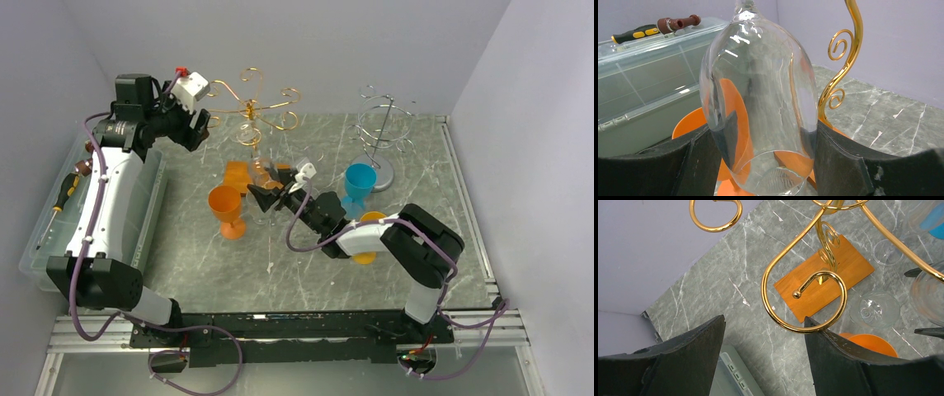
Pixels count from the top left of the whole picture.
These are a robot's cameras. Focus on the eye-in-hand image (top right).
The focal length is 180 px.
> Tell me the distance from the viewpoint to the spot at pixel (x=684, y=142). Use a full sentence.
From where the picture was taken, the spot at pixel (x=684, y=142) is about 8.7 centimeters away.
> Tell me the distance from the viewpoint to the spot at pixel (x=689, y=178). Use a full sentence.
From where the picture was taken, the spot at pixel (x=689, y=178) is about 8.3 centimeters away.
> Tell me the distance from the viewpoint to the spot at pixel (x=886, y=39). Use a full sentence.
From where the picture was taken, the spot at pixel (x=886, y=39) is about 44.9 centimeters away.
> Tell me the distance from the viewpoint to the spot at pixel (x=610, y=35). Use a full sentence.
From where the picture was taken, the spot at pixel (x=610, y=35) is about 43.8 centimeters away.
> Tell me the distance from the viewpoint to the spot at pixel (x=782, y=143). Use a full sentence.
From where the picture was taken, the spot at pixel (x=782, y=143) is about 10.0 centimeters away.
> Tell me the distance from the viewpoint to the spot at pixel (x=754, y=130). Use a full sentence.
From where the picture was taken, the spot at pixel (x=754, y=130) is about 9.5 centimeters away.
